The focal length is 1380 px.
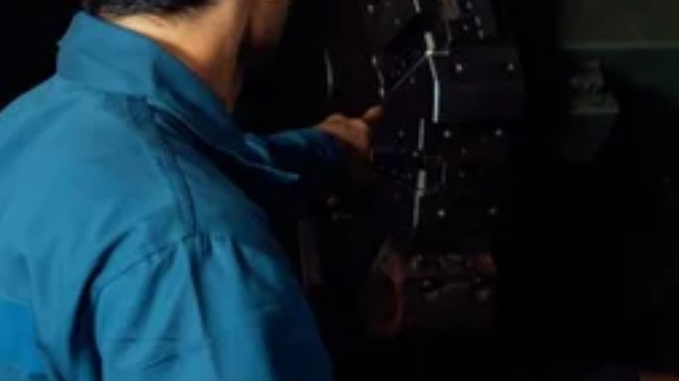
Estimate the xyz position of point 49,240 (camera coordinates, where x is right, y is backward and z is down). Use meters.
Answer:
(-0.23, -1.11, 0.04)

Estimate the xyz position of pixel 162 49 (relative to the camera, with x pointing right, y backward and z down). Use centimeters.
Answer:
(-15, -121, -12)

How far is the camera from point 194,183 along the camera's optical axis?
110 centimetres

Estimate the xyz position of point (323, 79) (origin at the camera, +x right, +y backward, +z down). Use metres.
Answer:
(-0.03, -2.25, -0.18)

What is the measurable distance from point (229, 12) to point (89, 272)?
0.29 meters

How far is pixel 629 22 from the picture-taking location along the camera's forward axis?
2173 mm

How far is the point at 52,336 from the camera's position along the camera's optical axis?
3.61ft

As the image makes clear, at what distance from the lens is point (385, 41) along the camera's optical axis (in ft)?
6.16

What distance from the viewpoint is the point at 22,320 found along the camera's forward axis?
1147 millimetres

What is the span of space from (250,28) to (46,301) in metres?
0.33

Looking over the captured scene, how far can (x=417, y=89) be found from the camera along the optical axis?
180cm

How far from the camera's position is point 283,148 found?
1685 mm

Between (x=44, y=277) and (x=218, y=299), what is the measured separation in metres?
0.15

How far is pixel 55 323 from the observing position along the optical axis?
3.59 feet

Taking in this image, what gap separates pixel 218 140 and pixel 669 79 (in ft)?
3.87

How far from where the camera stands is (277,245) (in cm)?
113

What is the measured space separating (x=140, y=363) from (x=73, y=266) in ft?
0.30

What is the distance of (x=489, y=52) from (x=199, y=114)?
67 cm
